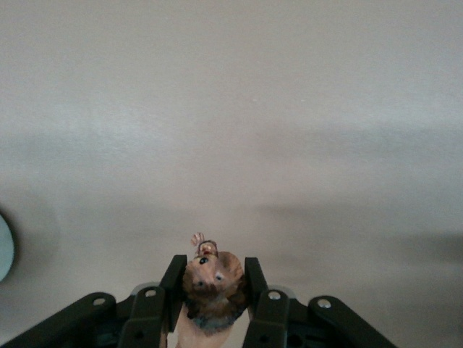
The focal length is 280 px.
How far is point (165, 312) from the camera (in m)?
0.107
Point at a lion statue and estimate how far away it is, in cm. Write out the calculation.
Location: (211, 283)
Opposite edges: (183, 289), (246, 297)
Span in pixels = √((246 - 183)² + (297 - 289)²) = 64 px
Real span ≈ 2.9 cm
Distance from the camera = focal length × real span / span in pixels = 280 × 2.9 / 64 = 12.7 cm
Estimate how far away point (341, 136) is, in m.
0.281
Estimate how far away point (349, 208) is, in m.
0.291
